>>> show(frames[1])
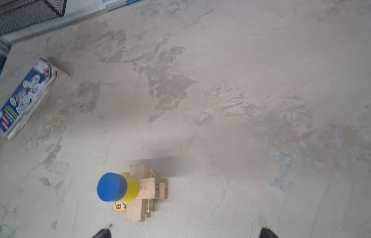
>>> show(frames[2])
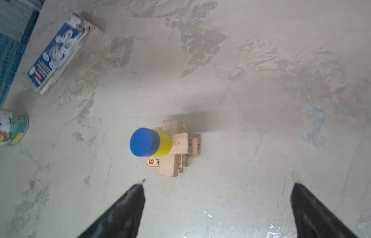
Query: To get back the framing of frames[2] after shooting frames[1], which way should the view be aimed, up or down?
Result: down
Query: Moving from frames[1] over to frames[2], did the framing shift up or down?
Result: down
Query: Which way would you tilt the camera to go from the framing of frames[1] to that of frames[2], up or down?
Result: down
